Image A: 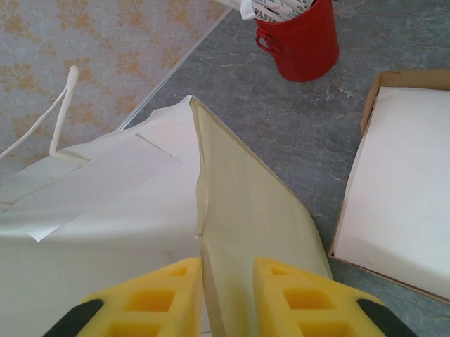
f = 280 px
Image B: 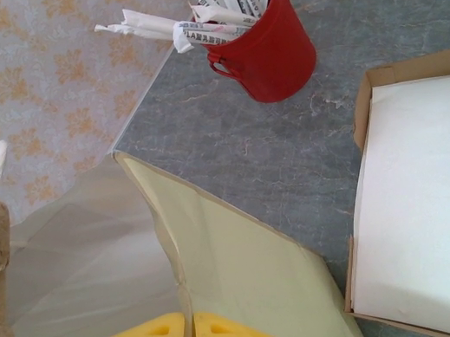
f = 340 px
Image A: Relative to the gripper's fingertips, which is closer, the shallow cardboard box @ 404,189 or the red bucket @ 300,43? the shallow cardboard box
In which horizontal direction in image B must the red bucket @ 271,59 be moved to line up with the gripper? left
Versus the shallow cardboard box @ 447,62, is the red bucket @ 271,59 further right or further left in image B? left
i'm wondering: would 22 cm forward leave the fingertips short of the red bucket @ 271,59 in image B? yes
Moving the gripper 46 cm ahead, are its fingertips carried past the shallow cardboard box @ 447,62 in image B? yes
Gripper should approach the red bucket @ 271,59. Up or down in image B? up
